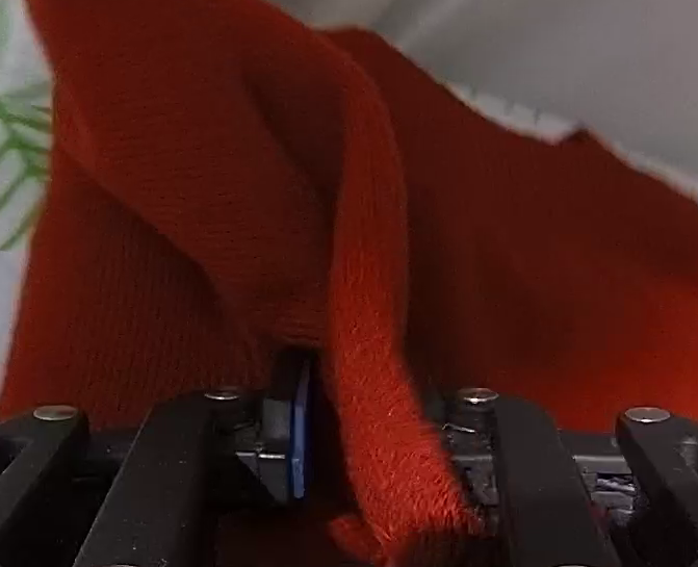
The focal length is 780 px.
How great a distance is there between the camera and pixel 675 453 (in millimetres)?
87

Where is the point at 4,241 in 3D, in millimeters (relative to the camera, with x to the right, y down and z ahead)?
(-102, -10, 214)

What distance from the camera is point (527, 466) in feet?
0.28

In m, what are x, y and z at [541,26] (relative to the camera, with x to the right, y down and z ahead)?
(0.098, -0.127, 0.368)

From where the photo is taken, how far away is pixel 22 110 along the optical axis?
237 millimetres

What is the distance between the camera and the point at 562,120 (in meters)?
0.42

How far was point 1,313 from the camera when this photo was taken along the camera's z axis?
20.4 centimetres

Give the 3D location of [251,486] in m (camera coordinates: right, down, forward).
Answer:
(-0.013, 0.027, 0.101)

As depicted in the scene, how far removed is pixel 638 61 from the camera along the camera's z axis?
384 mm

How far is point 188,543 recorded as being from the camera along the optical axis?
0.235 feet

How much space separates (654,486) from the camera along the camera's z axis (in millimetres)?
83

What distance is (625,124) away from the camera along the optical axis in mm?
423
